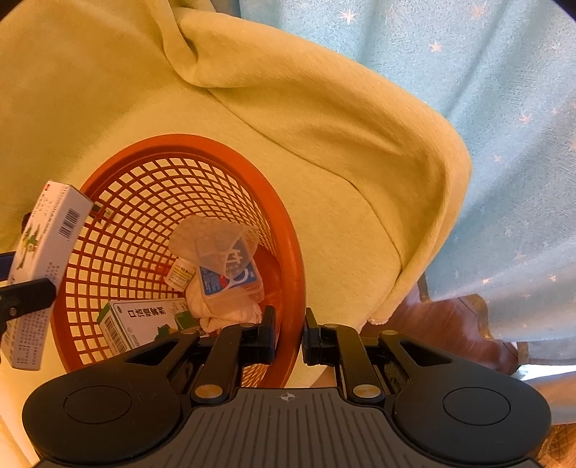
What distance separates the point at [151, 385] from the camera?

5.4 centimetres

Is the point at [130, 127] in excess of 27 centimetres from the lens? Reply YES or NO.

YES

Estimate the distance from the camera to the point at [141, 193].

17.9 centimetres

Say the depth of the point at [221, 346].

7.7 centimetres

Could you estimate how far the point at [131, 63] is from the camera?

33.1 centimetres

